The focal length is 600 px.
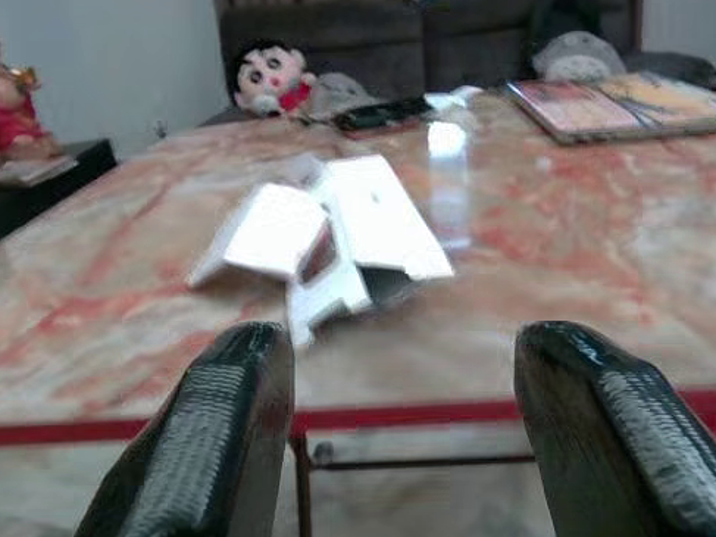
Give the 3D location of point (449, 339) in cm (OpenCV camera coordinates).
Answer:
(5.5, 4.3, 36.4)

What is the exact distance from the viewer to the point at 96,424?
339 millimetres

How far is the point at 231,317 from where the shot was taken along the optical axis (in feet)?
1.40

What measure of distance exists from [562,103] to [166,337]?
2.157 ft

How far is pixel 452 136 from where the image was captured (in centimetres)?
82.4

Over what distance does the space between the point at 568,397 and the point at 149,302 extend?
17.00 inches

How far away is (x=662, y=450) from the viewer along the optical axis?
0.198 ft

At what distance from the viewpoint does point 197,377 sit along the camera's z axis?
0.236 feet

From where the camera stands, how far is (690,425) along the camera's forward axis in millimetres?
63

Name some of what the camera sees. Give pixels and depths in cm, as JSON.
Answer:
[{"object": "cartons", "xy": [321, 242], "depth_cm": 46.1}]

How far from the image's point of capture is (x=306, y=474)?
89.0 centimetres

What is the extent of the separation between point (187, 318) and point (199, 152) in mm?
568

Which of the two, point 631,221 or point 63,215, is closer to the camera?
point 631,221

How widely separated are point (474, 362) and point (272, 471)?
0.886 ft

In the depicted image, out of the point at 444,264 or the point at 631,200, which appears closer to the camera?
the point at 444,264

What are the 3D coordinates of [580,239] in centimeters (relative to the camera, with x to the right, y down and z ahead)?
(17.3, -2.3, 46.9)

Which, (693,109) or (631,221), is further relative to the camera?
(693,109)

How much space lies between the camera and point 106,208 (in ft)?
2.41
